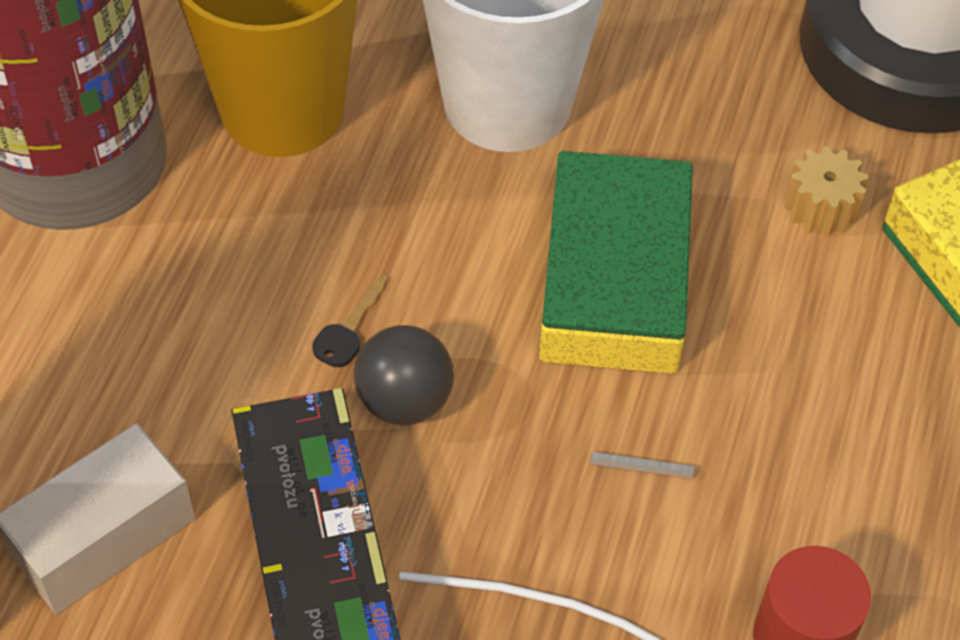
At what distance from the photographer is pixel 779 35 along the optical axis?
923mm

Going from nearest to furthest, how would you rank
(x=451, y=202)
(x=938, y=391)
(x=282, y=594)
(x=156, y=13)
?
(x=282, y=594), (x=938, y=391), (x=451, y=202), (x=156, y=13)

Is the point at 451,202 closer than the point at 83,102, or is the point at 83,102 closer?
the point at 83,102

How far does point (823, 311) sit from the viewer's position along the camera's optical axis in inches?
32.69

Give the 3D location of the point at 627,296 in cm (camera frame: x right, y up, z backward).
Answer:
(6.4, 1.0, -79.2)

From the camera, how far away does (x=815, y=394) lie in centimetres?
80.6

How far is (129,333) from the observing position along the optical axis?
2.683ft

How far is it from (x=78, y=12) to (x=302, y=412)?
7.30 inches

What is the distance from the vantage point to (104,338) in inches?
32.13

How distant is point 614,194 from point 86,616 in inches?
11.50

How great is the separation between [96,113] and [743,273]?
0.30m

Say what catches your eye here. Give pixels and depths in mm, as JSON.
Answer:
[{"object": "cylinder", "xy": [813, 597], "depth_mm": 705}, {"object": "ball", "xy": [403, 375], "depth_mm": 761}]

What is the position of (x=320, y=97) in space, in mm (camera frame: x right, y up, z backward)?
(-73, 102, -842)

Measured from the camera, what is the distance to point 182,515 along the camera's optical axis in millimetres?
756

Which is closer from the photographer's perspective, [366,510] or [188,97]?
[366,510]

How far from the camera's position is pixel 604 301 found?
79.0cm

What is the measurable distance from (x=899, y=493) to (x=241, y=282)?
0.30 meters

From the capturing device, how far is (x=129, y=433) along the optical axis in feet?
2.46
